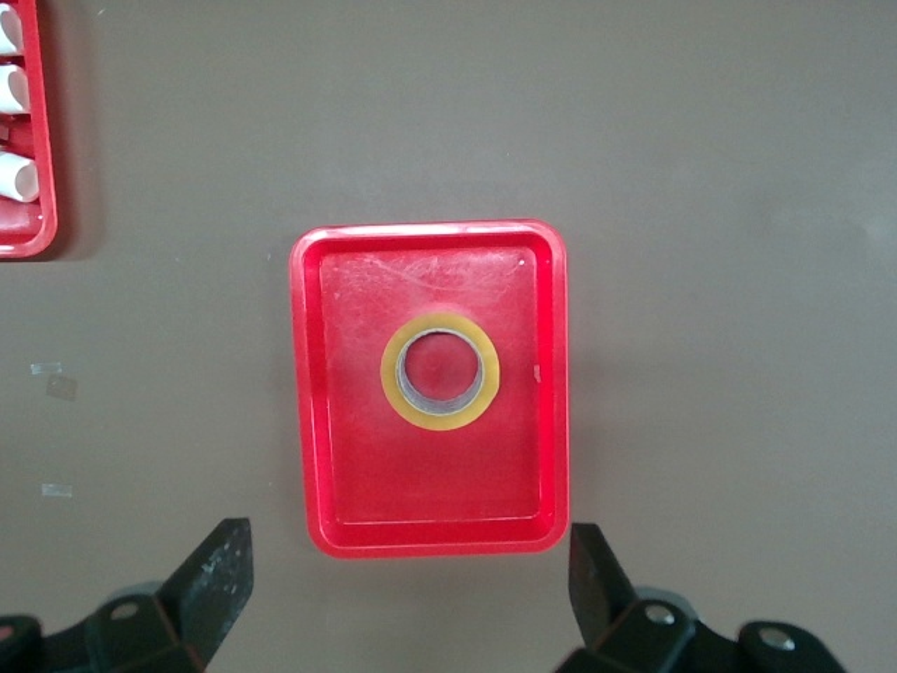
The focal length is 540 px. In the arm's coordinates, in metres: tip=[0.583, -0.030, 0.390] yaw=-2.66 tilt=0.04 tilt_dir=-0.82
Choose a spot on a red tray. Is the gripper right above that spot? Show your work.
Red tray: pixel (415, 473)
Spot straight below the gripper: (441, 365)
Error right in the picture ≈ -0.029 m
Error up in the picture ≈ -0.114 m
Picture right, in the arm's axes = (cos(yaw), sin(yaw)) = (cos(-2.66), sin(-2.66)) = (-0.886, -0.463)
Picture up, in the arm's axes = (-sin(yaw), cos(yaw)) = (0.463, -0.886)
Move = error right × picture right + error up × picture up = -0.029 × (-0.886, -0.463) + (-0.114) × (0.463, -0.886) = (-0.027, 0.114) m
New position = tip + move = (0.583, -0.030) + (-0.027, 0.114) = (0.556, 0.084) m
Distance to move = √((-0.027)² + 0.114²) = 0.117 m
Lined up (within 0.02 m)? 0.117 ≥ 0.02, so no
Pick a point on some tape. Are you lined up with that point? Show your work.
Tape: pixel (425, 412)
Spot straight below the gripper: (441, 365)
Error right in the picture ≈ -0.015 m
Error up in the picture ≈ -0.039 m
Picture right, in the arm's axes = (cos(yaw), sin(yaw)) = (cos(-2.66), sin(-2.66)) = (-0.886, -0.463)
Picture up, in the arm's axes = (-sin(yaw), cos(yaw)) = (0.463, -0.886)
Move = error right × picture right + error up × picture up = -0.015 × (-0.886, -0.463) + (-0.039) × (0.463, -0.886) = (-0.005, 0.041) m
New position = tip + move = (0.583, -0.030) + (-0.005, 0.041) = (0.578, 0.011) m
Distance to move = √((-0.005)² + 0.041²) = 0.041 m
Lined up (within 0.02 m)? 0.041 ≥ 0.02, so no
